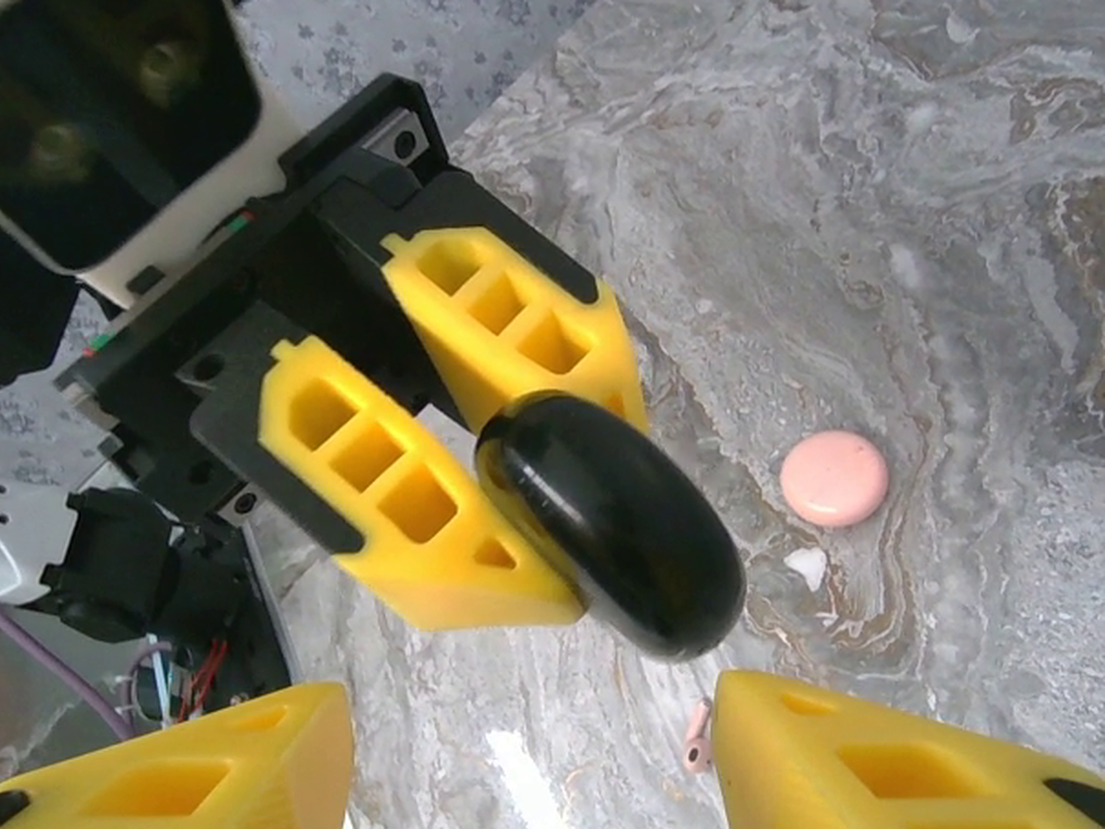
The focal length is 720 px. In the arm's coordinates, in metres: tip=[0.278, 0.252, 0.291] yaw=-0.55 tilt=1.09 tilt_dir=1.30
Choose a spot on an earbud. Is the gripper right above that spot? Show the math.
Earbud: pixel (696, 747)
Spot straight below the gripper: (830, 827)
Offset right in the picture: about -0.051 m
Offset up in the picture: about 0.035 m
Picture right, in the arm's axes = (cos(yaw), sin(yaw)) = (cos(-0.55), sin(-0.55)) = (0.853, -0.523)
Picture up, in the arm's axes = (-sin(yaw), cos(yaw)) = (0.523, 0.853)
Move = offset right * picture right + offset up * picture up = -0.051 * (0.853, -0.523) + 0.035 * (0.523, 0.853) = (-0.025, 0.057) m
Target = tip + move = (0.278, 0.252) + (-0.025, 0.057) = (0.253, 0.309) m
Distance to move = sqrt((-0.025)^2 + 0.057^2) = 0.062 m
Lined up (within 0.02 m)? 0.062 >= 0.02, so no
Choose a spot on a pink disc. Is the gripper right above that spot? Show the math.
Pink disc: pixel (835, 479)
Spot straight below the gripper: (830, 827)
Offset right in the picture: about 0.037 m
Offset up in the picture: about 0.146 m
Picture right, in the arm's axes = (cos(yaw), sin(yaw)) = (cos(-0.55), sin(-0.55)) = (0.853, -0.523)
Picture up, in the arm's axes = (-sin(yaw), cos(yaw)) = (0.523, 0.853)
Move = offset right * picture right + offset up * picture up = 0.037 * (0.853, -0.523) + 0.146 * (0.523, 0.853) = (0.108, 0.105) m
Target = tip + move = (0.278, 0.252) + (0.108, 0.105) = (0.386, 0.357) m
Distance to move = sqrt(0.108^2 + 0.105^2) = 0.151 m
Lined up (within 0.02 m)? 0.151 >= 0.02, so no
